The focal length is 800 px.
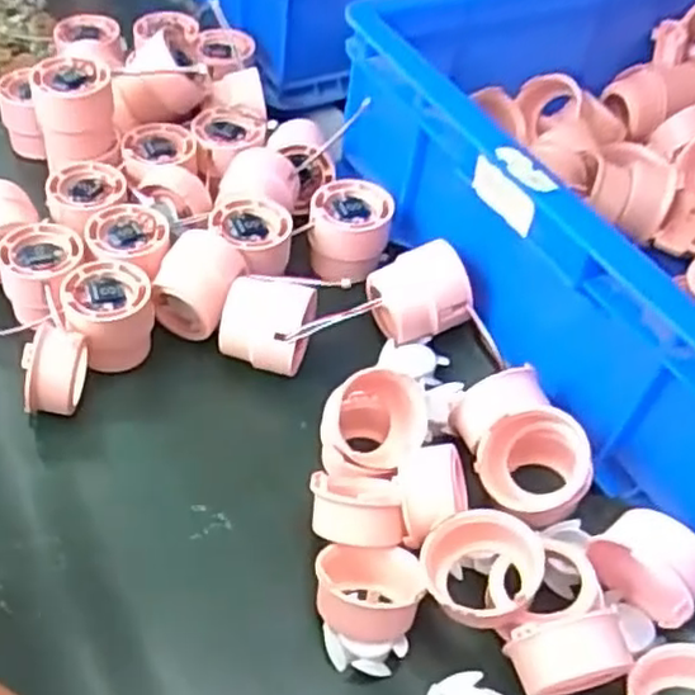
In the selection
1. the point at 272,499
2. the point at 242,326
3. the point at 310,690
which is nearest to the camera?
the point at 310,690

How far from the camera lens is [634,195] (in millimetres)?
597

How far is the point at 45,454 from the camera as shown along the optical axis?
1.480 feet

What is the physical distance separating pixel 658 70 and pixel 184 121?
14.20 inches

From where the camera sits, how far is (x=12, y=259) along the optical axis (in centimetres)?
48.8

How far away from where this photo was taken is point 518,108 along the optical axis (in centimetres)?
67.6

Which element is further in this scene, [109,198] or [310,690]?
[109,198]

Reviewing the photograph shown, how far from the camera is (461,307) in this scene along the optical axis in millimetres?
522

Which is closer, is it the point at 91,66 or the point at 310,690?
the point at 310,690

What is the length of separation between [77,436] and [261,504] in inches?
4.78

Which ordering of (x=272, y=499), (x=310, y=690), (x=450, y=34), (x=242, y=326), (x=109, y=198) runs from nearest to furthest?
(x=310, y=690) → (x=272, y=499) → (x=242, y=326) → (x=109, y=198) → (x=450, y=34)

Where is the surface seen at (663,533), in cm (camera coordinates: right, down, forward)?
(14.5, 8.9, 39.4)

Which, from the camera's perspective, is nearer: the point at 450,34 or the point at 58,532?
the point at 58,532

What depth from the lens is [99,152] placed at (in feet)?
1.875

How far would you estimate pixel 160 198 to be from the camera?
555 millimetres

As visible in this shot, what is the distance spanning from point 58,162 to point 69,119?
30mm

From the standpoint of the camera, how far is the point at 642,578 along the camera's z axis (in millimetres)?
410

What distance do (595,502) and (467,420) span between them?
0.267 feet

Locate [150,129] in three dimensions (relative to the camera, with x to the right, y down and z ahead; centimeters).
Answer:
(-14.7, -15.5, 60.9)

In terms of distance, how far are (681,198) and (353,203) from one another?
0.216 m

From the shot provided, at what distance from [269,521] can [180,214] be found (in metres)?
0.240

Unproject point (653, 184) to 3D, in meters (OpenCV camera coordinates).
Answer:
(0.194, -0.099, 0.600)

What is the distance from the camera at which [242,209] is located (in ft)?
1.813
